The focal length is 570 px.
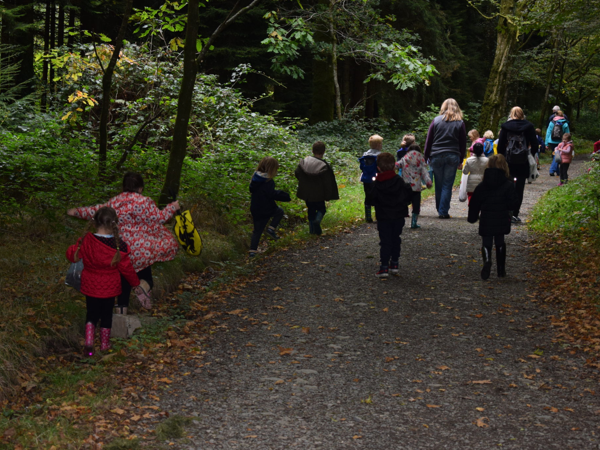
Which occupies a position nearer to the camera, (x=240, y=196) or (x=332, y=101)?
(x=240, y=196)

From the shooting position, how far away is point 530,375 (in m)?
5.02

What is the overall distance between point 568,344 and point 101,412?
4.39 m

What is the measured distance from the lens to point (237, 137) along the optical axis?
14.4m

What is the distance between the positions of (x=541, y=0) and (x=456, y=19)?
50.9ft

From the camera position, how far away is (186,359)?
557 centimetres

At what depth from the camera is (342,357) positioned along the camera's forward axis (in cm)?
555

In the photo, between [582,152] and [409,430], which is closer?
[409,430]

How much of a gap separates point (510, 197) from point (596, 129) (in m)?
45.1

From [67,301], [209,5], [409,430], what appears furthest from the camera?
[209,5]

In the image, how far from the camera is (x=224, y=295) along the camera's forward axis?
7598 mm

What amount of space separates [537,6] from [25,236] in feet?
50.3

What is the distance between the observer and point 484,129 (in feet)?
70.1

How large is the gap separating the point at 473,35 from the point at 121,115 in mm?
29756

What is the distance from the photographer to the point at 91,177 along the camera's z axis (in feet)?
32.9

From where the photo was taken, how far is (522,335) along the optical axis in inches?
235

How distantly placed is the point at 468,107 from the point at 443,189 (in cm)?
2311

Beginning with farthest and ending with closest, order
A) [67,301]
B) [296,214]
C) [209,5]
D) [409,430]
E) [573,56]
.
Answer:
1. [573,56]
2. [209,5]
3. [296,214]
4. [67,301]
5. [409,430]

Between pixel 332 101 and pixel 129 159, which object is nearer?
pixel 129 159

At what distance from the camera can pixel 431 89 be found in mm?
28224

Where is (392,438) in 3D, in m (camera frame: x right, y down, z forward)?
(0.65, 1.51, 4.04)

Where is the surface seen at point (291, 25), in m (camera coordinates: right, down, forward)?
(-0.15, -3.74, 10.74)

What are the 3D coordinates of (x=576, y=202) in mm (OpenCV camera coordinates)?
(5316, -425, 11002)
